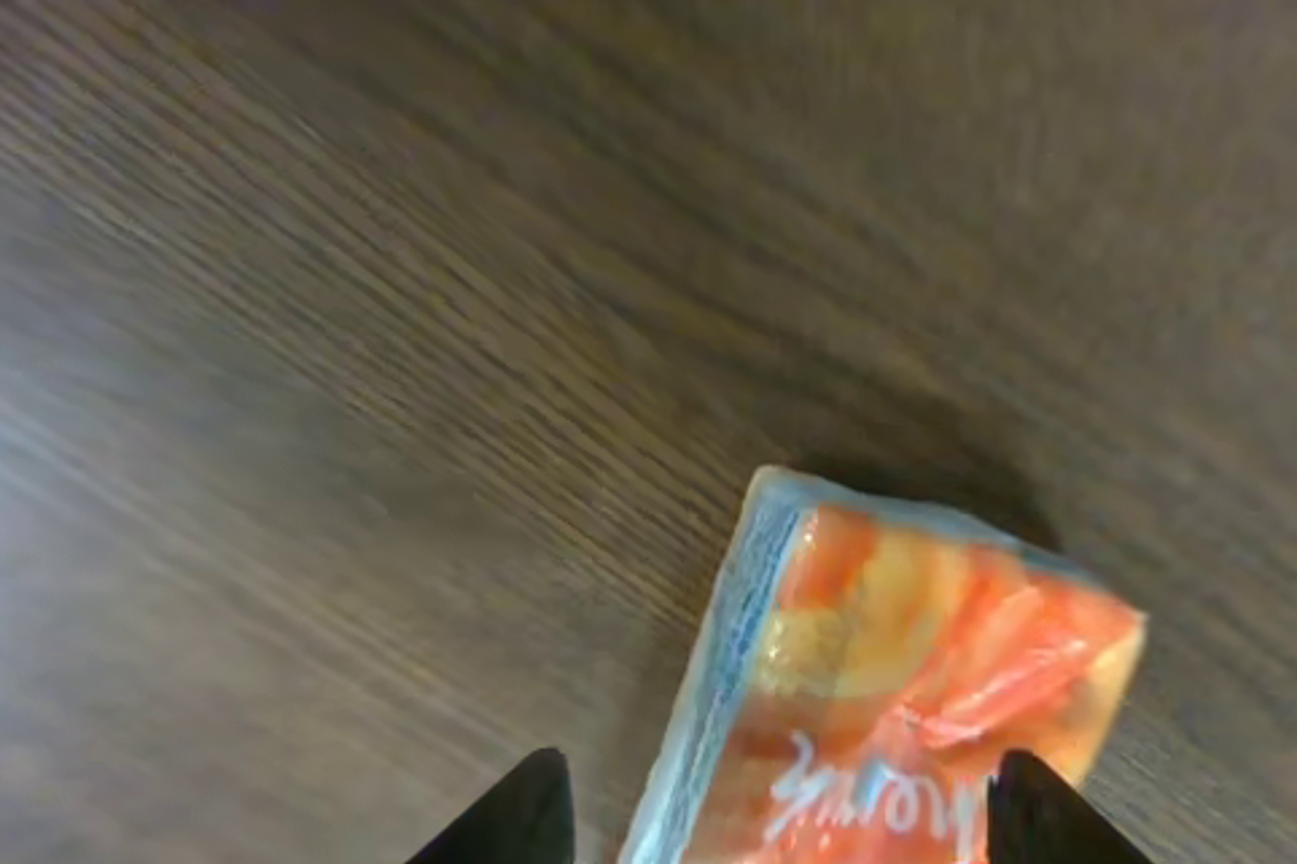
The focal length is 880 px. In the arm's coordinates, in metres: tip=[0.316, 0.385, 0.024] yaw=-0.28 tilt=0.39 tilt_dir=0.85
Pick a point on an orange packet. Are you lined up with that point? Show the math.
Orange packet: at (897, 714)
Going straight down, the gripper lands at: (754, 773)
Gap right in the picture: about 0.017 m
Gap up in the picture: about 0.006 m
Picture right, in the arm's axes = (cos(yaw), sin(yaw)) = (cos(-0.28), sin(-0.28)) = (0.961, -0.276)
Picture up, in the arm's axes = (-sin(yaw), cos(yaw)) = (0.276, 0.961)
Move = gap right * picture right + gap up * picture up = 0.017 * (0.961, -0.276) + 0.006 * (0.276, 0.961) = (0.018, 0.001) m
Goal = tip + move = (0.316, 0.385) + (0.018, 0.001) = (0.334, 0.386) m
Length of the move = sqrt(0.018^2 + 0.001^2) = 0.018 m
Lined up (within 0.02 m)? 0.018 < 0.02, so yes
